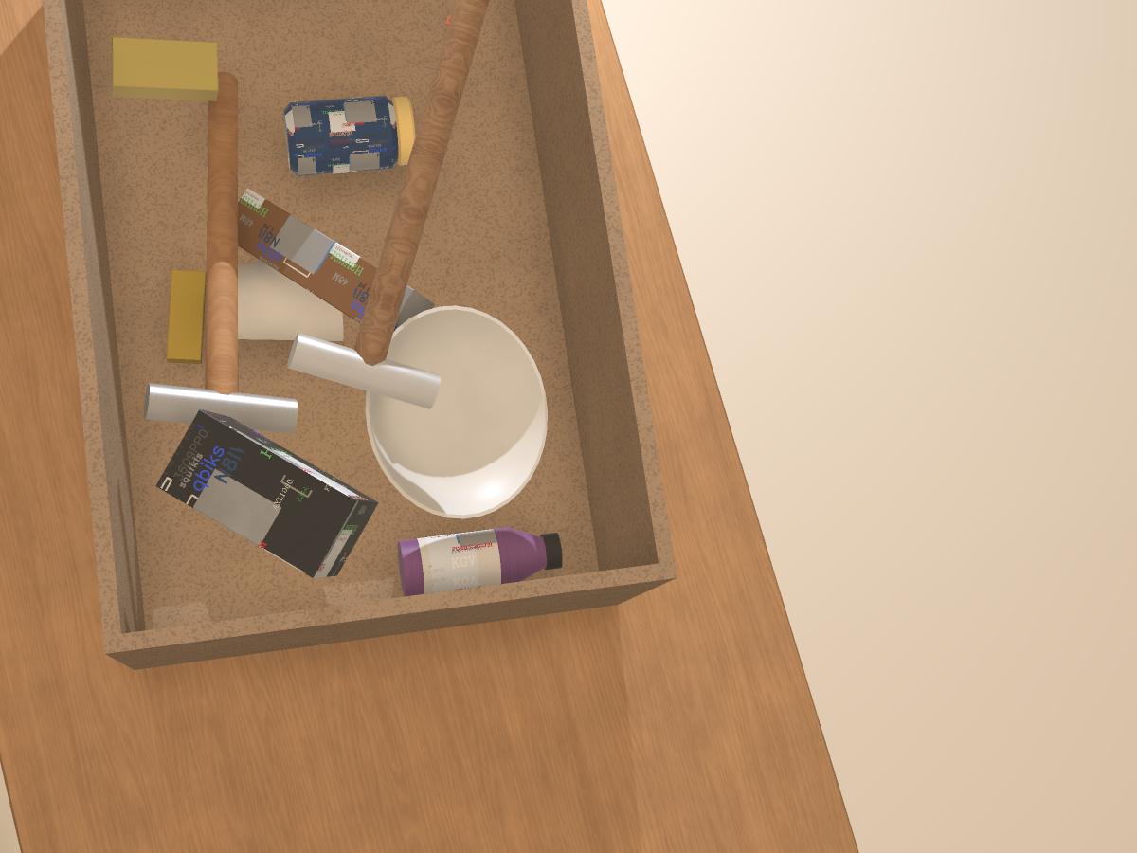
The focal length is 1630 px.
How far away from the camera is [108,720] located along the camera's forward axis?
1302 mm

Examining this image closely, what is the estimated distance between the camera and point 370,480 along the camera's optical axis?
4.498 feet

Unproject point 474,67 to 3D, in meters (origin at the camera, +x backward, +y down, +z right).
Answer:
(-1.458, -0.320, -0.084)

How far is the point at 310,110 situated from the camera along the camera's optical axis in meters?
1.363

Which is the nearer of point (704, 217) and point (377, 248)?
point (377, 248)

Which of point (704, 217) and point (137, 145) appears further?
point (704, 217)

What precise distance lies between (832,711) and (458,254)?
0.909 m

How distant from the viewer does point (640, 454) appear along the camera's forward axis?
3.909ft

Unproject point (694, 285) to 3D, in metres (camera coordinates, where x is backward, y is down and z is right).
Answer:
(-2.125, -0.183, 0.164)

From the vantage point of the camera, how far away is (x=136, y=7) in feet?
4.649

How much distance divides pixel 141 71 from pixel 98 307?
22.9 cm

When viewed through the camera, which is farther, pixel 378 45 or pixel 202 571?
pixel 378 45

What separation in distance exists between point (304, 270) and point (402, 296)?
11.6 centimetres

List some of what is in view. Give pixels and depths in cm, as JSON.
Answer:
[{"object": "hammer", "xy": [403, 237], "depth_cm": 120.5}]

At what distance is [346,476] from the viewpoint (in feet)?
4.489

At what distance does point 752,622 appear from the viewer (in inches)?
55.33

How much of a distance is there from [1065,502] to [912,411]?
0.236 m

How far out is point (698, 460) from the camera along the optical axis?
142.5cm
